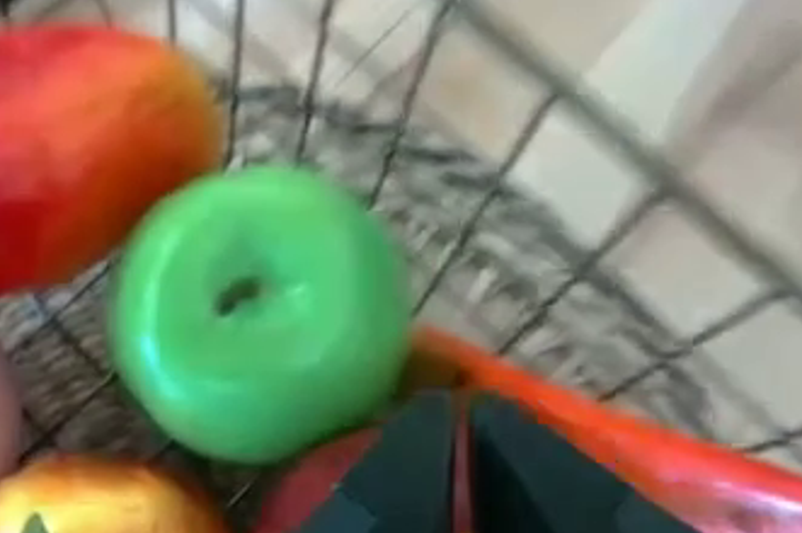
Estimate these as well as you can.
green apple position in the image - [258, 311]
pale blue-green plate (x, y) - not in frame
